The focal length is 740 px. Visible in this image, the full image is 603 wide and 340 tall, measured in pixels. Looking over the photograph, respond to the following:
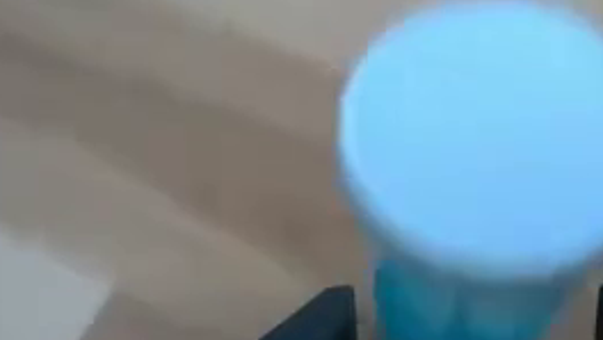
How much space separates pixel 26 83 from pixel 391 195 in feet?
0.357

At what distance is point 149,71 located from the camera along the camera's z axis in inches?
5.73

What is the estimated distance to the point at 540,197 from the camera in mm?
55

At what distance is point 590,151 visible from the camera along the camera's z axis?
5.6 centimetres

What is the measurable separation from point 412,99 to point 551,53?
0.042 ft

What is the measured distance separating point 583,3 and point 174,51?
3.21 inches

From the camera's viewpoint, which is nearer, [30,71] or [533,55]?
[533,55]

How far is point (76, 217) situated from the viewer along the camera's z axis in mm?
132

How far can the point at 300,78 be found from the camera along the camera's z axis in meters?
0.141

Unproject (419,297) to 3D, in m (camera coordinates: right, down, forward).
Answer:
(0.011, 0.012, 0.068)

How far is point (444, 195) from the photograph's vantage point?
0.182 ft

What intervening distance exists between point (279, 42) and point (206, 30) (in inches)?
0.57

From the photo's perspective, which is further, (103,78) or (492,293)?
(103,78)

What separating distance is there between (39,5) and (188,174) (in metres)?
0.051

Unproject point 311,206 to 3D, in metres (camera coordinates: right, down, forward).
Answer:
(0.002, 0.006, 0.128)

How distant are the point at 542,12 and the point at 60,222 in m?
0.095

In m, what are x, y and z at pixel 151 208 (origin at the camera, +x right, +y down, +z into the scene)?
(-0.025, 0.007, 0.131)

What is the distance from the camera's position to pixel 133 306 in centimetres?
12.3

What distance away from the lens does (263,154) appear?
13.4 cm

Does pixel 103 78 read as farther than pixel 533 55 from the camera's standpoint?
Yes

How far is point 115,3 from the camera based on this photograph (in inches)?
6.08
